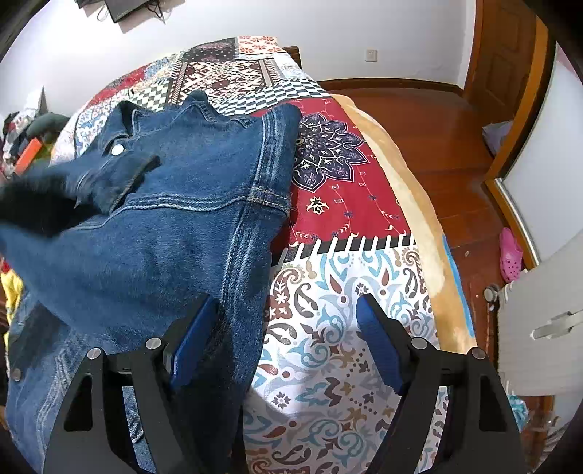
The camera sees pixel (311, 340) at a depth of 104 mm.
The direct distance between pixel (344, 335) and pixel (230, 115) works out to 269 mm.
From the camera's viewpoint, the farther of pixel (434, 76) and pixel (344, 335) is pixel (434, 76).
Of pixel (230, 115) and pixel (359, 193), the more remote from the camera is pixel (230, 115).
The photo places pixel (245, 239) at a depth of 121 mm.
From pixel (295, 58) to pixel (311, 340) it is 822 mm.
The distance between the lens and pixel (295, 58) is 577 mm.
